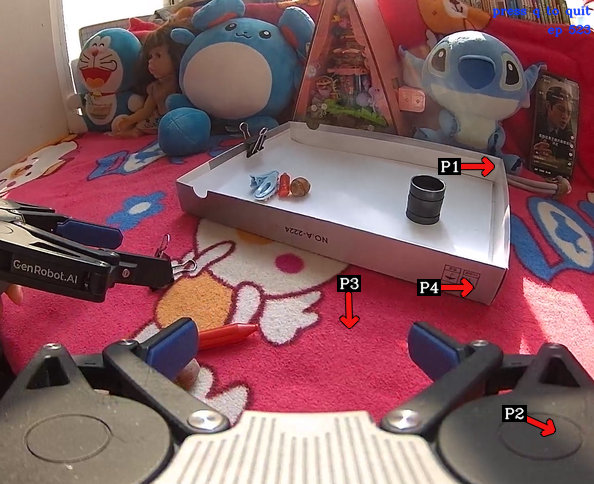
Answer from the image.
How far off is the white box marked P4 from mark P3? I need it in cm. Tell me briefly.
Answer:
~9.0 centimetres
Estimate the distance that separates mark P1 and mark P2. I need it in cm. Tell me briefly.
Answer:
Approximately 39.1 centimetres.
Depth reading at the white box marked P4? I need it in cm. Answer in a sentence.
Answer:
Its depth is about 21.4 centimetres.
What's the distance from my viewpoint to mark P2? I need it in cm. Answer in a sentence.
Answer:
That's 4.2 centimetres.
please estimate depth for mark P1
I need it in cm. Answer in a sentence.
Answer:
It's roughly 36.0 centimetres from the lens.
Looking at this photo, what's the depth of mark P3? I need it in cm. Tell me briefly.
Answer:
Depth: 21.5 centimetres.
